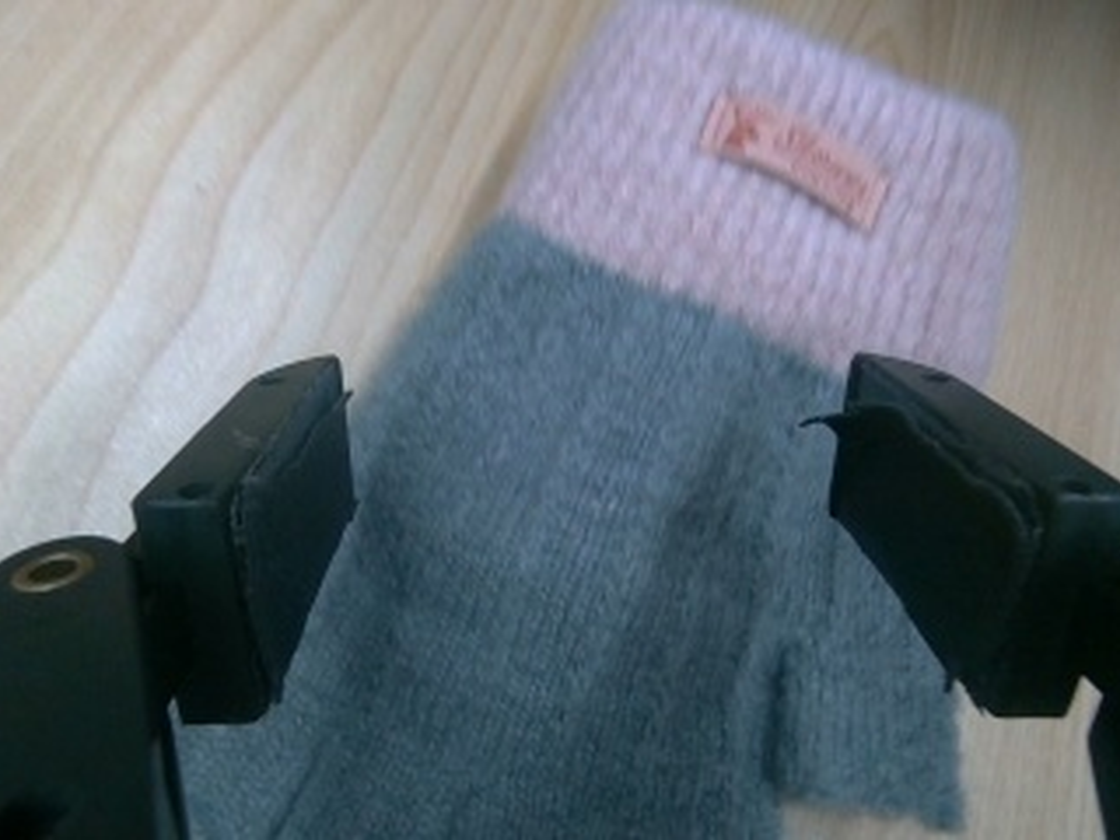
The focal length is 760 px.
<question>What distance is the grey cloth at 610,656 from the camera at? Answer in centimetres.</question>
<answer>The grey cloth at 610,656 sits about 11.5 cm away.</answer>
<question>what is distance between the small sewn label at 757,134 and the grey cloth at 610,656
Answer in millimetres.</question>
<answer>My estimate is 83 mm.</answer>
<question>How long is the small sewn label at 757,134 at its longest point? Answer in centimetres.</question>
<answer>It measures roughly 3.0 cm.</answer>
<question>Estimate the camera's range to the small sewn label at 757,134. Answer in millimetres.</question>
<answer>Looks like 118 mm.</answer>
